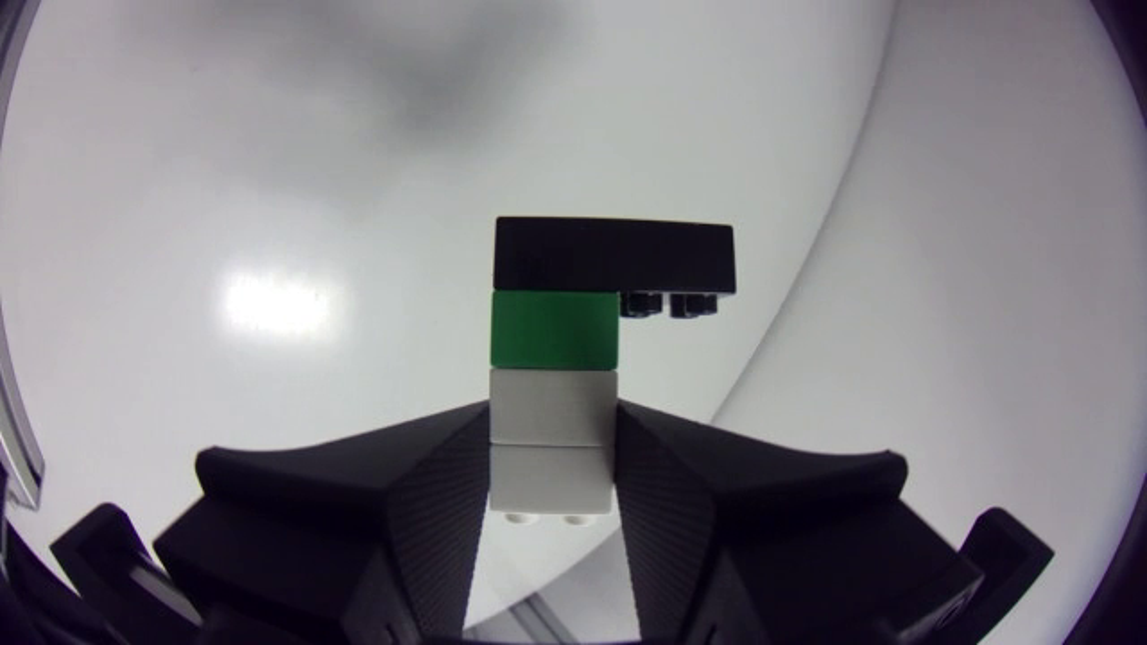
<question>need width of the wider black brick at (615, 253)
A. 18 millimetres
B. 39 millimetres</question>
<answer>A</answer>
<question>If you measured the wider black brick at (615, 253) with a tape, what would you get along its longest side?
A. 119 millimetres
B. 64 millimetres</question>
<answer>B</answer>
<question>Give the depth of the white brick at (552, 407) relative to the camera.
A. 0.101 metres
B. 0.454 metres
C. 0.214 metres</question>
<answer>A</answer>
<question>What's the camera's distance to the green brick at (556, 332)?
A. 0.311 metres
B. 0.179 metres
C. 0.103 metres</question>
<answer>C</answer>
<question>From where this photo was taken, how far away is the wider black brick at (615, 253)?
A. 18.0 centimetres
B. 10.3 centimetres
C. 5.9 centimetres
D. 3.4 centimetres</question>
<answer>B</answer>
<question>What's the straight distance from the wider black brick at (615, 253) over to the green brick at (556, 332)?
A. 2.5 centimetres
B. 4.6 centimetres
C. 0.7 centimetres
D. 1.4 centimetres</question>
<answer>A</answer>
